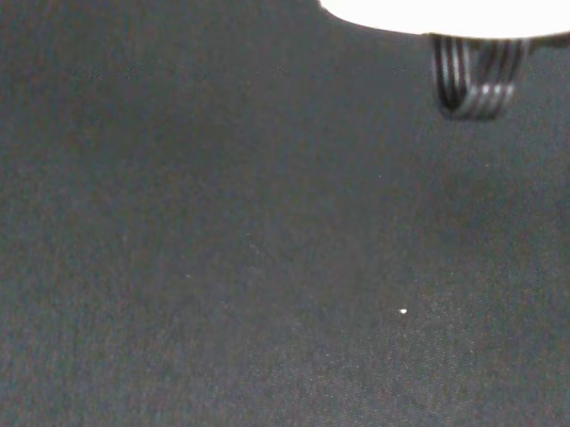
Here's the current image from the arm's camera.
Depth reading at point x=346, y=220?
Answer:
about 21.4 centimeters
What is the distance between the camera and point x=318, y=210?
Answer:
about 21.4 centimeters
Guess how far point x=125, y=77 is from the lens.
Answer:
about 21.6 centimeters
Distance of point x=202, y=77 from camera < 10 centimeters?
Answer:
no
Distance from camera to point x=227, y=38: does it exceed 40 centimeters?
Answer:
no
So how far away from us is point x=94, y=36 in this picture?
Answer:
about 21.6 centimeters
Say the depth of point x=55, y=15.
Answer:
about 21.7 centimeters
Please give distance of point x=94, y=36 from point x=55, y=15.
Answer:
about 1.5 centimeters
